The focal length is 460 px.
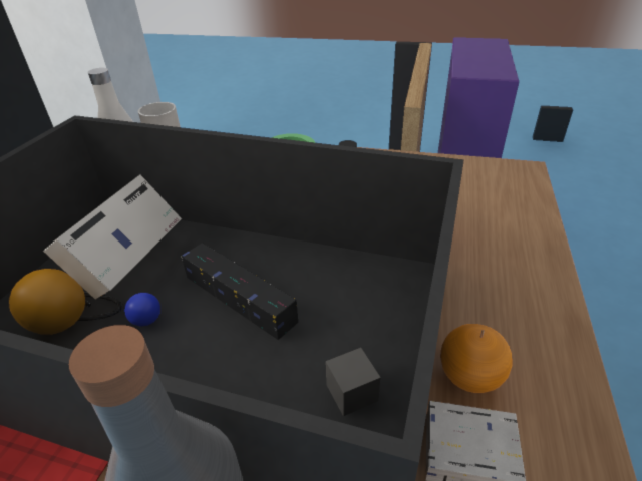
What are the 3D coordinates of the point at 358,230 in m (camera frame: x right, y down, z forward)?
(0.056, -0.014, 0.687)

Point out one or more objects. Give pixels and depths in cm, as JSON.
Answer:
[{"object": "ball", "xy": [142, 309], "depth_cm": 57.7}, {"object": "cube", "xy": [352, 381], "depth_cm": 47.6}, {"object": "box", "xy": [471, 444], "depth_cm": 43.9}]

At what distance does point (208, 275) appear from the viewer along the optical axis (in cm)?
61.7

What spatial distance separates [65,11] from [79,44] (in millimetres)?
101

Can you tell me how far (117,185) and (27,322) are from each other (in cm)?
30.4

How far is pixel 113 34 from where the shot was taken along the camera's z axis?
5.202 feet

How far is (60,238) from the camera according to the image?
552mm

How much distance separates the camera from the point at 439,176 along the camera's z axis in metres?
0.59

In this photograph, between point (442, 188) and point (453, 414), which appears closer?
point (453, 414)

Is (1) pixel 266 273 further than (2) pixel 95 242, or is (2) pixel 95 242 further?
(1) pixel 266 273

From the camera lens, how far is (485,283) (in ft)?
2.13

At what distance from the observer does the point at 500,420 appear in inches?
17.99

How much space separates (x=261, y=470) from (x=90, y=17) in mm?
1580

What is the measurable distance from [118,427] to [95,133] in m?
0.64

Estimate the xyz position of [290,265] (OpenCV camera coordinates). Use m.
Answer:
(-0.046, 0.037, 0.688)

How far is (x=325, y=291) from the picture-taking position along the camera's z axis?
0.64m

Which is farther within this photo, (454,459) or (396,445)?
(454,459)

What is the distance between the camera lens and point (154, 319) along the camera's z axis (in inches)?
23.30
